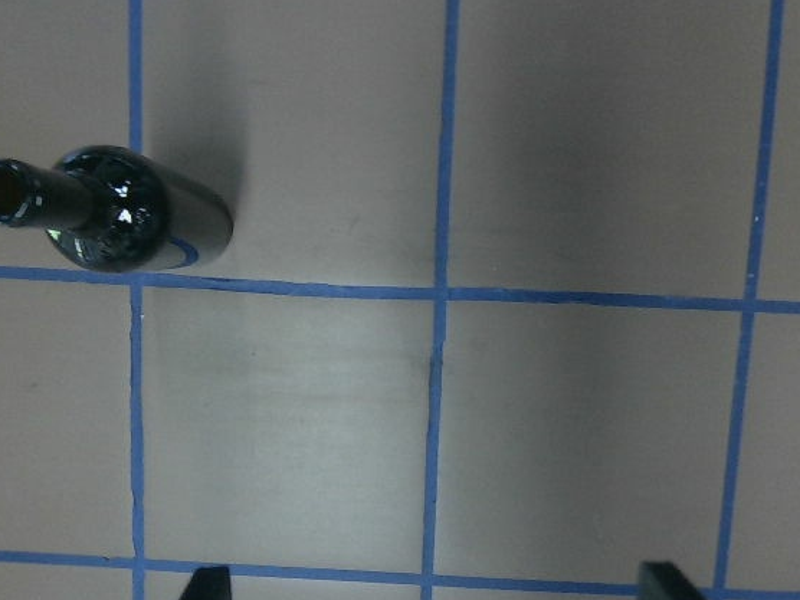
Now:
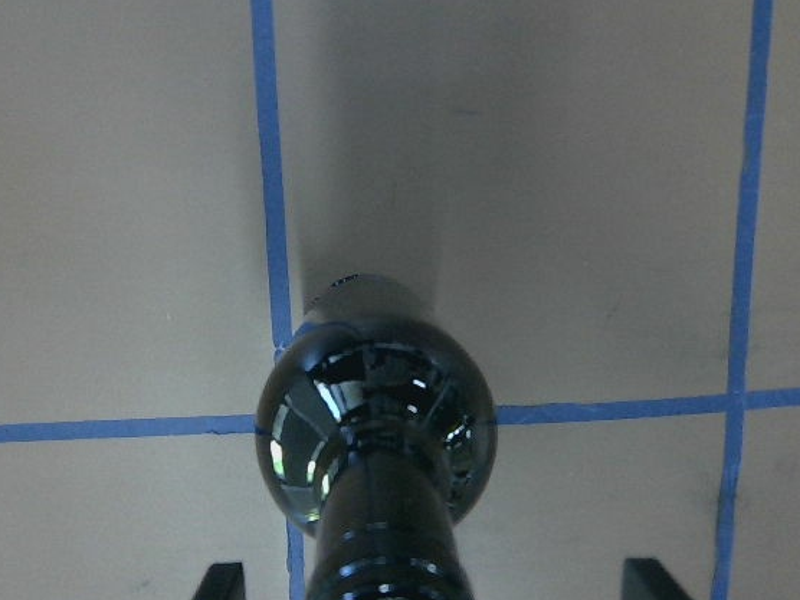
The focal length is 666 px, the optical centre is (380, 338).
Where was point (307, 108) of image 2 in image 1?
[160, 75]
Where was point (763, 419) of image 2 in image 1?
[460, 308]
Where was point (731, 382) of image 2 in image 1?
[437, 279]
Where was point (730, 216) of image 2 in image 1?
[433, 163]
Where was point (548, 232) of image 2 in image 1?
[312, 165]
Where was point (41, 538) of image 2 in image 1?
out of view
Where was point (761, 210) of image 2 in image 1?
[455, 161]
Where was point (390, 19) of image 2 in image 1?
[214, 23]
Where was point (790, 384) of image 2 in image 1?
[479, 284]
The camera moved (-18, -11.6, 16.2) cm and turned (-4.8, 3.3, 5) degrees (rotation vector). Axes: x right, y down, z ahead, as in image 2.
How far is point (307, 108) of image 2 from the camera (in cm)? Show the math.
In image 1: (160, 75)
Lens distortion: small
Without the rotation = (160, 75) rotated by (4.8, -3.3, -5) degrees = (81, 25)
Disparity in x = 81 - 307 = -226 px
Pixels from centre = 81 - 380 = -299 px
Depth = (focal length * move right - pixels from centre * move ahead) / disparity = (666 * (-18) - (-299) * 16.2) / (-226) = (-11988 - (-4843.8)) / (-226) = -7144.2 / (-226) = 31.6 cm
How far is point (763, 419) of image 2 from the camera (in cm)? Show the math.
In image 1: (460, 308)
Lens distortion: small
Without the rotation = (460, 308) rotated by (4.8, -3.3, -5) degrees = (416, 247)
Disparity in x = 416 - 763 = -347 px
Pixels from centre = 416 - 380 = 36 px
Depth = (focal length * move right - pixels from centre * move ahead) / disparity = (666 * (-18) - 36 * 16.2) / (-347) = (-11988 - 583.2) / (-347) = -12571.2 / (-347) = 36.2 cm
